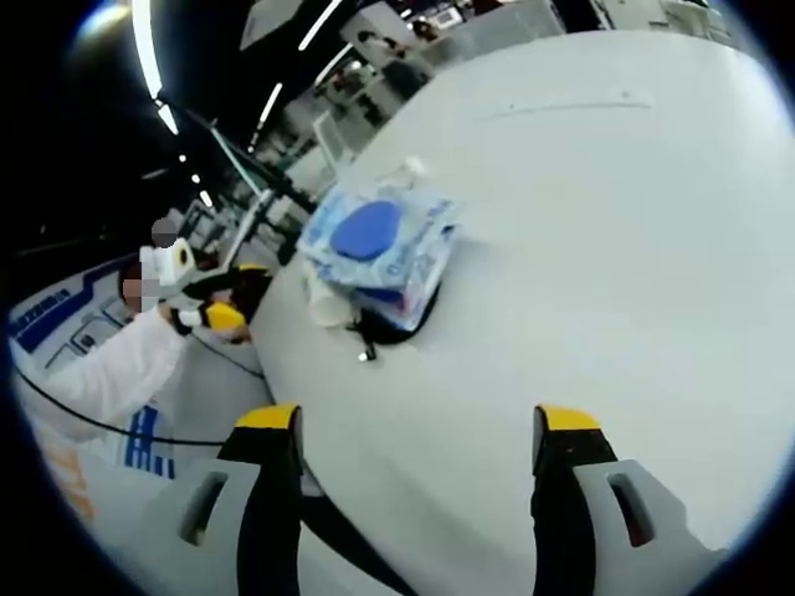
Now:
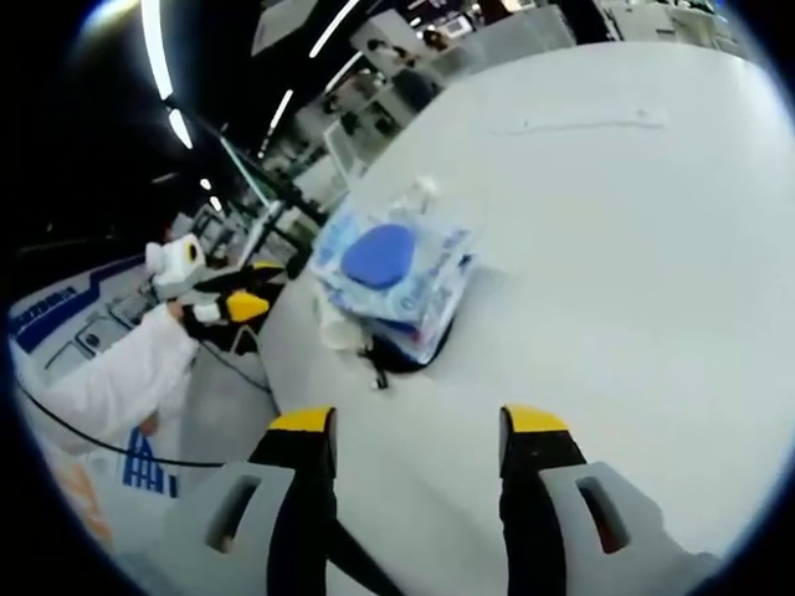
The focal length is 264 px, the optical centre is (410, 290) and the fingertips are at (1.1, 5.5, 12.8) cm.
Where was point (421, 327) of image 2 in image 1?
[406, 292]
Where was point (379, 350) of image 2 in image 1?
[367, 323]
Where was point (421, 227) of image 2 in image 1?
[408, 202]
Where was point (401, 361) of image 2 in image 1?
[389, 332]
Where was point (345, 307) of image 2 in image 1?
[333, 280]
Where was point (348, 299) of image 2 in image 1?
[336, 272]
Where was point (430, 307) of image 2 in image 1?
[414, 272]
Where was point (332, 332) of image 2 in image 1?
[321, 308]
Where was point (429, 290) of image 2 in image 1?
[413, 255]
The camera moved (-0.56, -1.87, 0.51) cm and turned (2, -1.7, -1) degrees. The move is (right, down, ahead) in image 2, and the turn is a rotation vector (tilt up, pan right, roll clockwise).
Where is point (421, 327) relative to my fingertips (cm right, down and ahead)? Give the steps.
In image 1: (406, 292)
Lens distortion: small
Without the rotation = (406, 292) rotated by (-2, 1.7, 1) degrees = (414, 301)
Disparity in y = 301 - 327 = -26 px
Pixels from centre = 301 - 290 = 11 px
Depth = (focal length * move down - pixels from centre * move ahead) / disparity = (264 * (-1.87) - 11 * 0.51) / (-26) = (-493.68 - 5.61) / (-26) = -499.29 / (-26) = 19.2 cm
Right of the camera = (x - centre x) * depth / focal length = (421 - 410) * 19.2 / 264 = 0.8 cm
Down from the camera = (y - centre y) * depth / focal length = (327 - 290) * 19.2 / 264 = 2.7 cm
From the fingertips = (right, down, depth) - fingertips = (0.8, 2.7, 19.2) - (1.1, 5.5, 12.8) = (-0.3, -2.8, 6.4) cm
Between the fingers? no
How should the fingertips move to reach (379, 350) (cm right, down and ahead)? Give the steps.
In image 1: (367, 323)
Lens distortion: too large to triangulate
Depth ≈ 26.2 cm
Right of the camera = (x - centre x) * depth / focal length = (379 - 410) * 26.2 / 264 = -3.1 cm
Down from the camera = (y - centre y) * depth / focal length = (350 - 290) * 26.2 / 264 = 6.0 cm
From the fingertips = (right, down, depth) - fingertips = (-3.1, 6.0, 26.2) - (1.1, 5.5, 12.8) = (-4.2, 0.5, 13.4) cm
Between the fingers? no
